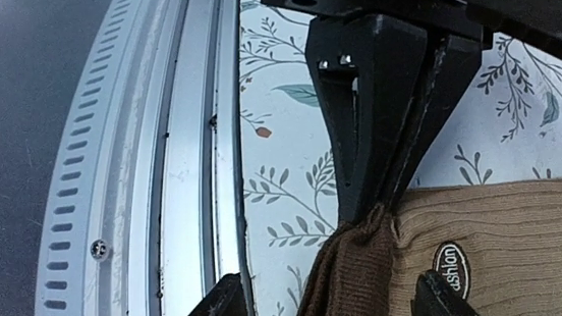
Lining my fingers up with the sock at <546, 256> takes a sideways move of 9.1 centimeters to the right.
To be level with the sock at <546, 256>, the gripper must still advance 1.7 centimeters.
